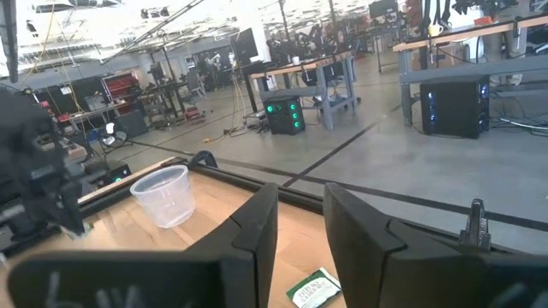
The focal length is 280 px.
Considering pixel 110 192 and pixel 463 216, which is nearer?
pixel 110 192

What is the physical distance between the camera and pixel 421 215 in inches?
63.86

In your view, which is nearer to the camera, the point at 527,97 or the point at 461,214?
the point at 461,214

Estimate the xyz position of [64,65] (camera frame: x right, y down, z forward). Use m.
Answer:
(-3.132, -1.313, 4.106)

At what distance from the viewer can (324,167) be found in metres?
2.545

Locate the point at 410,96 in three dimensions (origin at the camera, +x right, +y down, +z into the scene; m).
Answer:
(1.526, -0.634, 3.073)

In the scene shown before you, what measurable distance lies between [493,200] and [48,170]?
2.020 metres

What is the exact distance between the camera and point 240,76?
4.590 m

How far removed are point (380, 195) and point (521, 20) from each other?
5.281 feet

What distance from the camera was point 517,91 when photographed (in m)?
2.779

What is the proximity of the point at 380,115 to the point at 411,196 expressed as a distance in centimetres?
183.0

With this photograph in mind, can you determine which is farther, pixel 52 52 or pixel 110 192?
pixel 52 52

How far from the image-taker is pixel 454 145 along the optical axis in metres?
2.326

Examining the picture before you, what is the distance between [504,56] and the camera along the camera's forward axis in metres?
2.644

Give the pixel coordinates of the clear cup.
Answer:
[167,196]

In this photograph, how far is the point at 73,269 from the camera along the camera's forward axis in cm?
3.4

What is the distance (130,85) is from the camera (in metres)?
4.528

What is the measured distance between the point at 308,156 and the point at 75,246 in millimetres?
2461
